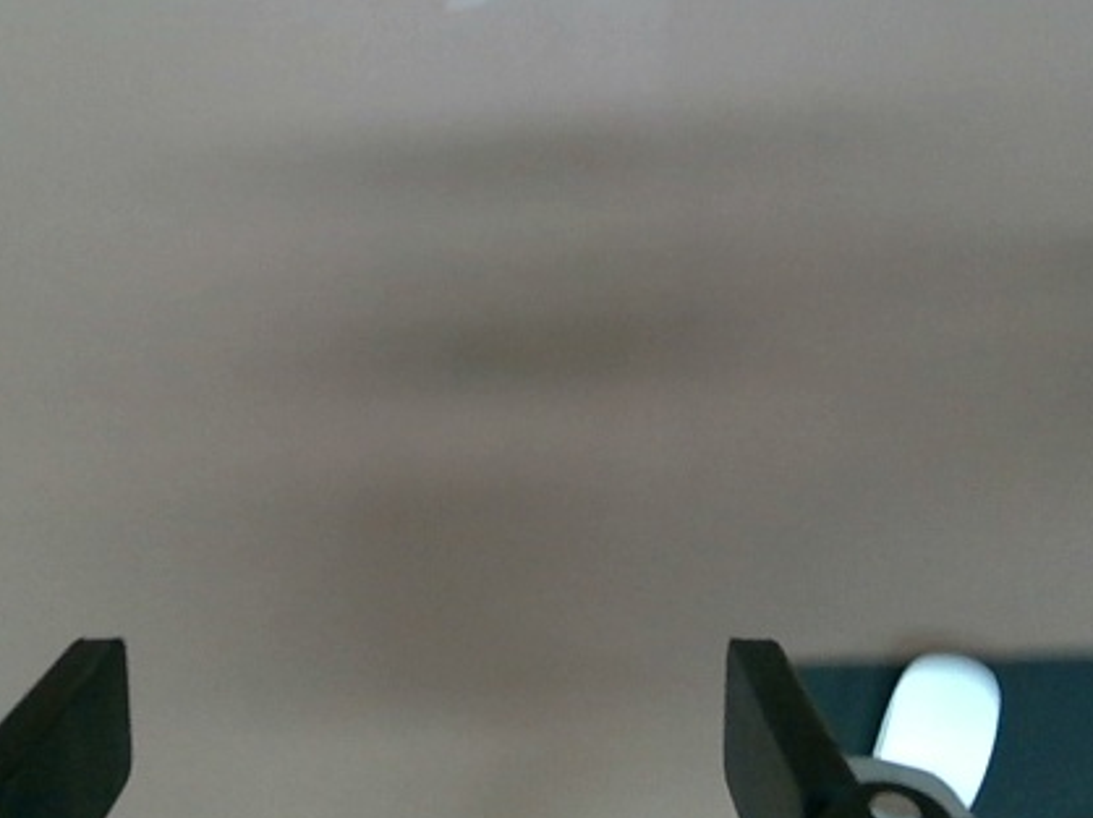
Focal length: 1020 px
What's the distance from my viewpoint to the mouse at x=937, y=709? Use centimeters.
Maybe 54.8 cm.
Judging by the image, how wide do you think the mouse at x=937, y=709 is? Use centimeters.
Looks like 6.2 cm.
